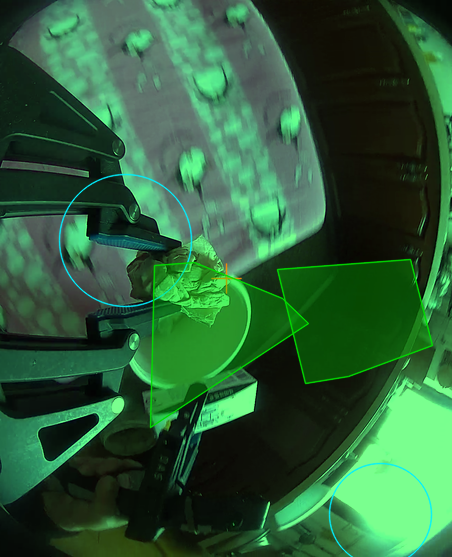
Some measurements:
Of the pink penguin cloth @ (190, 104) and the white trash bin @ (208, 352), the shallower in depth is the pink penguin cloth.
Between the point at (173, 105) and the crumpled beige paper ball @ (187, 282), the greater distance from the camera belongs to the point at (173, 105).
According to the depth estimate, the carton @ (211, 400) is 0.187 meters from the camera.
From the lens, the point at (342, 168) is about 0.931 meters away.
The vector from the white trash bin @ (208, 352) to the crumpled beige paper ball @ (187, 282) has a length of 0.432 meters.
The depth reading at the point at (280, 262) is 1.170 meters.
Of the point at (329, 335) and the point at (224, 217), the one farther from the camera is the point at (329, 335).
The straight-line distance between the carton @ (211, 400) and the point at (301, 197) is 0.270 meters.
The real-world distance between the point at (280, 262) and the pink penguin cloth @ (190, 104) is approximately 1.053 meters.
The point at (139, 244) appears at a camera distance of 0.084 meters.
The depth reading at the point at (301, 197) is 0.267 meters.
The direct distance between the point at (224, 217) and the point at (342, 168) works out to 1.062 meters.
